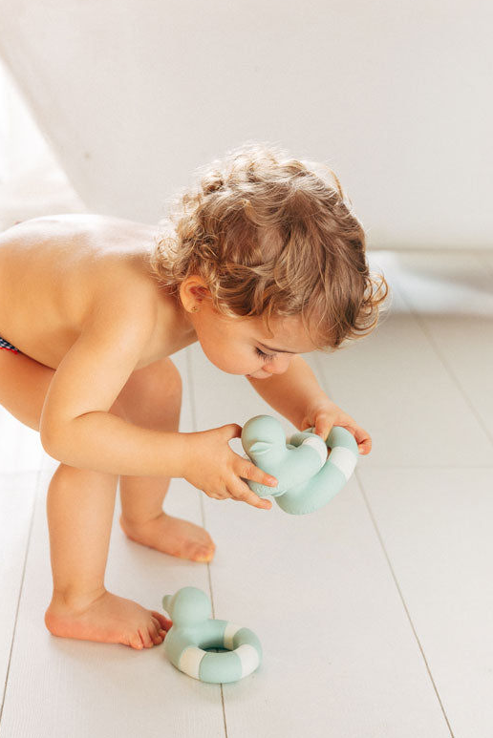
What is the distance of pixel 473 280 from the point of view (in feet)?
7.75

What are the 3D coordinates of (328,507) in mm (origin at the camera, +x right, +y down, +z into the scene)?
(108, 184, 1488)

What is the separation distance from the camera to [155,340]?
1.15 m

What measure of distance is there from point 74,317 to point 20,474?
45 cm

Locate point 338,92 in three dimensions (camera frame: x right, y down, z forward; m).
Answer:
(0.16, -0.47, 1.90)

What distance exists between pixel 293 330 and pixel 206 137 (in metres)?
0.99

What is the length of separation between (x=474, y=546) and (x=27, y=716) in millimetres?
613

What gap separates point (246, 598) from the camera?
129cm

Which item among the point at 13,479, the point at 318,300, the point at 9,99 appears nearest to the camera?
the point at 318,300

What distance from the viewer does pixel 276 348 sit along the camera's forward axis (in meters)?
1.06

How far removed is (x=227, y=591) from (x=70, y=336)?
14.2 inches

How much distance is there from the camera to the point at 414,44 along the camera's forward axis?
1870mm

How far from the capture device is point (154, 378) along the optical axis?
1309 mm

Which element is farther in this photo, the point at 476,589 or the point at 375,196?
the point at 375,196

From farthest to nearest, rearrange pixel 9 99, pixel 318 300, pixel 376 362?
pixel 9 99 > pixel 376 362 > pixel 318 300

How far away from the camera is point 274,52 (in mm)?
1857

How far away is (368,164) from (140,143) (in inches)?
15.9

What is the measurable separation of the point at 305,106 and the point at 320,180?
89 centimetres

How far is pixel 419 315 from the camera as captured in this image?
2.17 metres

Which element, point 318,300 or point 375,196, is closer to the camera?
point 318,300

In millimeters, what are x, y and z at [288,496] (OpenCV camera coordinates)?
(41, 125, 1095)

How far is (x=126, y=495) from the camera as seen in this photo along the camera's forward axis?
1.35 meters

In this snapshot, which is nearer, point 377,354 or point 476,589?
point 476,589
